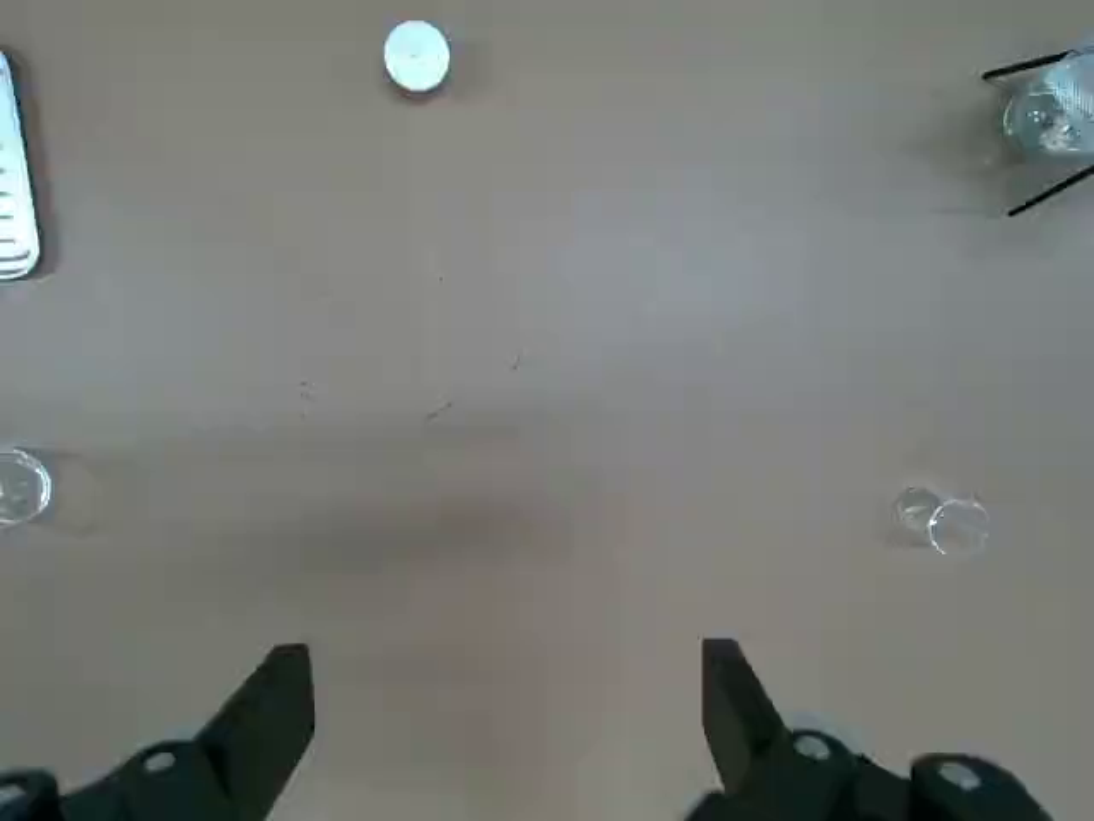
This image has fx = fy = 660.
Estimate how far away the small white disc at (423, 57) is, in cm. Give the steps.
Real span ≈ 5.2 cm
Edges: (385, 57), (450, 57)
Apparent span = 450 − 385 = 65 px
Distance = focal length × real span / apparent span = 660 × 5.2 / 65 = 52.8 cm
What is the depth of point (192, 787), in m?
0.091
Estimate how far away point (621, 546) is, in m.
0.606
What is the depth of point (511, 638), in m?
0.618
